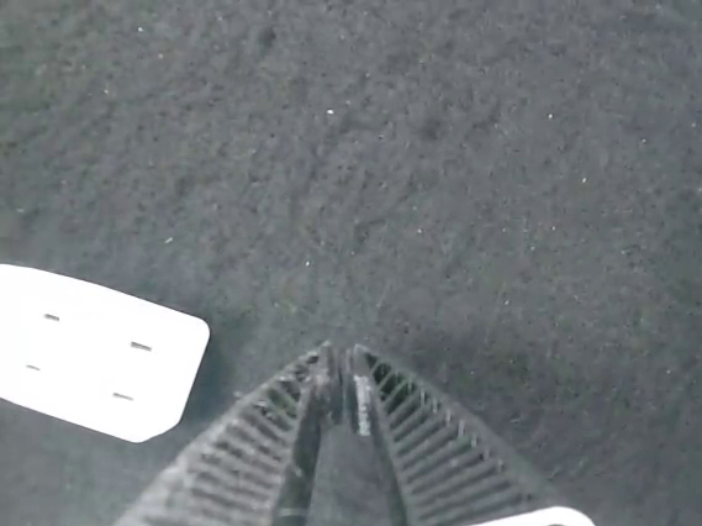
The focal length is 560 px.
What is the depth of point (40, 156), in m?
0.146
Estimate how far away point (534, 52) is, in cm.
15.1
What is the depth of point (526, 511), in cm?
8.3
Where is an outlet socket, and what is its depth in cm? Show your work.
Location: (93, 352)
Opposite edges: (65, 420), (108, 289)
Size in the image = √((108 - 65)² + (420 - 289)²) = 138 px
Real size ≈ 3.2 cm
Distance from the camera = focal length × real size / size in the image = 560 × 3.2 / 138 = 13.0 cm
